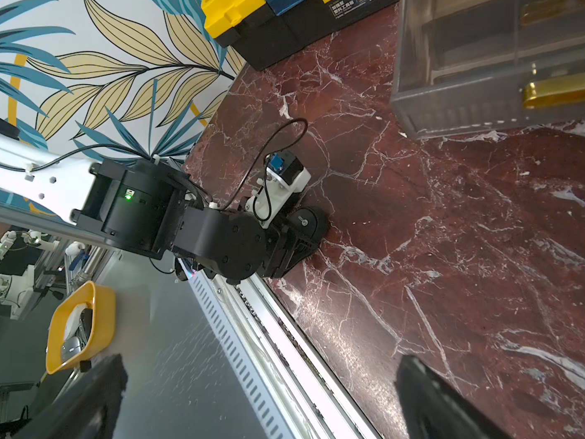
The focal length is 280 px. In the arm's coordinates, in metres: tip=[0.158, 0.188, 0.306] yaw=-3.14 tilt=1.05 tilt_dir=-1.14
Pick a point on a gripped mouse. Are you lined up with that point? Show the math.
Gripped mouse: at (310, 223)
Spot straight below the gripper: (415, 359)
Gap right in the image ≈ -0.101 m
Gap up in the image ≈ 0.166 m
Image right, in the arm's axes = (cos(yaw), sin(yaw)) = (cos(-3.14), sin(-3.14)) = (-1.000, -0.002)
Image up, in the arm's axes = (-sin(yaw), cos(yaw)) = (0.002, -1.000)
Move = gap right × image right + gap up × image up = -0.101 × (-1.000, -0.002) + 0.166 × (0.002, -1.000) = (0.101, -0.166) m
Target = tip + move = (0.158, 0.188) + (0.101, -0.166) = (0.259, 0.022) m
Length of the move = √(0.101² + (-0.166)²) = 0.194 m
Lined up (within 0.02 m)? 0.194 ≥ 0.02, so no
